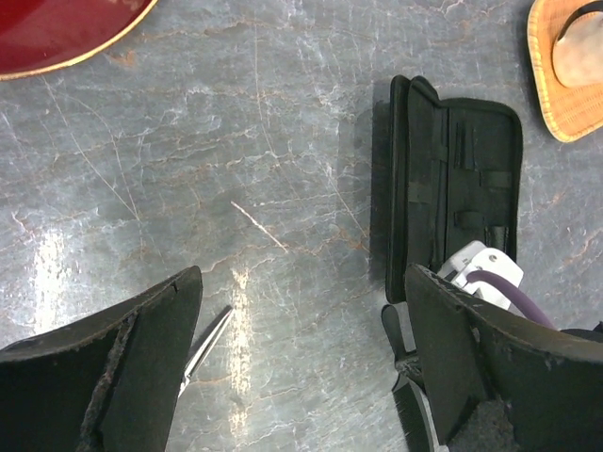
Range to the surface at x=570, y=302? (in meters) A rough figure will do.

It's about 0.56 m away.

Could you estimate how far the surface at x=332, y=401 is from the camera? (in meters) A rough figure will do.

The camera is 0.37 m from the surface at x=332, y=401.

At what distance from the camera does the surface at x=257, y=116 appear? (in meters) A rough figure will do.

0.32 m, roughly.

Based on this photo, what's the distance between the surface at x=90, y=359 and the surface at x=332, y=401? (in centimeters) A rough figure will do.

Roughly 34 cm.

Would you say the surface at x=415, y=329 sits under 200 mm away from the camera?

yes

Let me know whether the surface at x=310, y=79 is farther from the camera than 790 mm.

no

